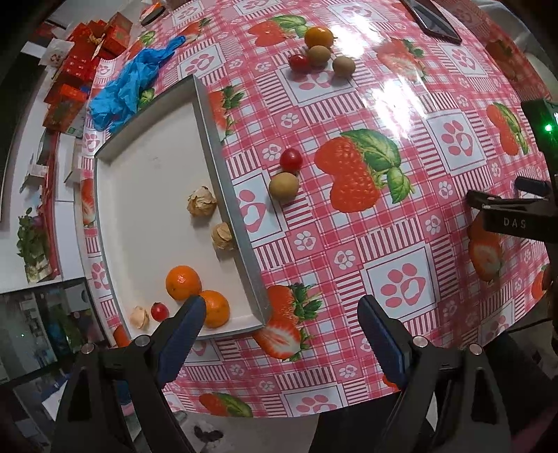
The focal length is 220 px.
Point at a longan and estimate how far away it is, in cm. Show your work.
Location: (283, 185)
Opposite edges: (276, 203), (289, 173)
Size in pixels = √((289 - 276)² + (203 - 173)²) = 33 px
Real size ≈ 3.0 cm
Depth = focal length · real size / size in pixels = 220 · 3.0 / 33 = 20.0 cm
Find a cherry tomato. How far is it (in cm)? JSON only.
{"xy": [159, 311], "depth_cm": 22.1}
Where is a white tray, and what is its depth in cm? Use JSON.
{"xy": [230, 195], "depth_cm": 19.8}
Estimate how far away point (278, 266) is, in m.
0.208
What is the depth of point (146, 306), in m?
0.245
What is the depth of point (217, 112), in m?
0.217
